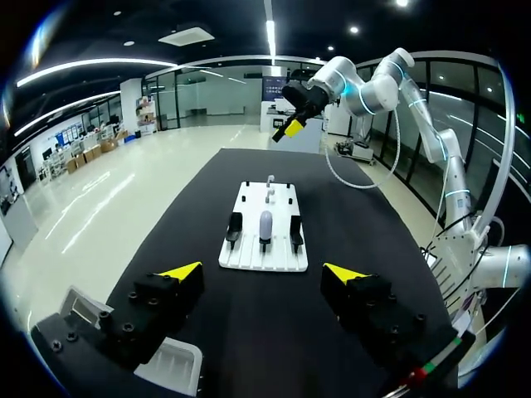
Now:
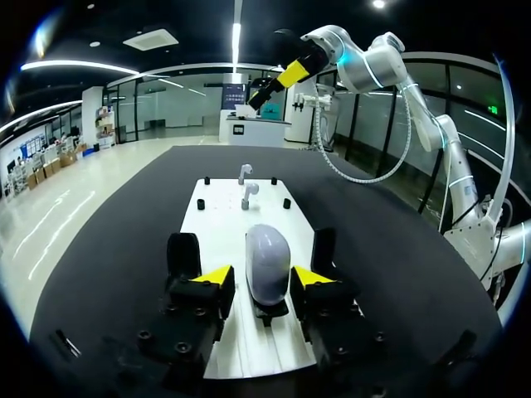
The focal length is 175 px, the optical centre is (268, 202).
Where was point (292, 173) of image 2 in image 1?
[306, 178]
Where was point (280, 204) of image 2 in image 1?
[287, 201]
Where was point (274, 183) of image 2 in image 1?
[288, 187]
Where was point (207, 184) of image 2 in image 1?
[247, 186]
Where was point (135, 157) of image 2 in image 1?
[177, 144]
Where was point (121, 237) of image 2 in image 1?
[198, 214]
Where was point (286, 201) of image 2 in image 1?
[290, 199]
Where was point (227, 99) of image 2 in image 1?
[267, 90]
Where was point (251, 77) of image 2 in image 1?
[290, 69]
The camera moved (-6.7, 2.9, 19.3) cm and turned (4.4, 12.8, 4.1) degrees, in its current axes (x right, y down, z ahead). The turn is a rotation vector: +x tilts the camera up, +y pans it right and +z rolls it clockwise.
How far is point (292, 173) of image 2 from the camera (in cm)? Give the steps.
In image 1: (306, 178)
Lens distortion: small
Without the rotation = (306, 178) rotated by (-4.4, -12.8, -4.1) degrees = (265, 191)
Shift in x = 265 − 292 = -27 px
Pixels from centre = 265 − 268 = -3 px
Depth = (focal length × move right − pixels from centre × move ahead) / shift = (175 × (-6.7) − (-3) × 19.3) / (-27) = (-1172.5 − (-57.9)) / (-27) = -1114.6 / (-27) = 41.3 cm
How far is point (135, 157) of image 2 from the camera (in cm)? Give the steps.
In image 1: (177, 144)
Lens distortion: too large to triangulate
Estimated depth ≈ 262.0 cm
